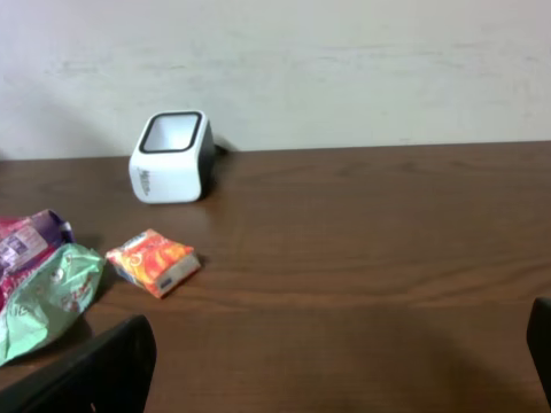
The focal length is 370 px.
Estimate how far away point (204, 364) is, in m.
0.28
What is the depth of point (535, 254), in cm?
36.5
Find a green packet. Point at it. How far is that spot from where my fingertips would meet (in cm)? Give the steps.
Where the fingertips would meet: pixel (329, 341), depth ≈ 9.5 cm
Green packet: pixel (52, 297), depth ≈ 30.4 cm
Forward = object depth - fingertip depth = 30.4 - 9.5 = 20.9 cm
Right of the fingertips ≈ -23.0 cm
Down from the fingertips ≈ 4.2 cm
Straight-line distance = √(forward² + right² + down²) = √(20.9² + (-23.0)² + 4.2²) = 31.4 cm
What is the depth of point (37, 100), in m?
0.58
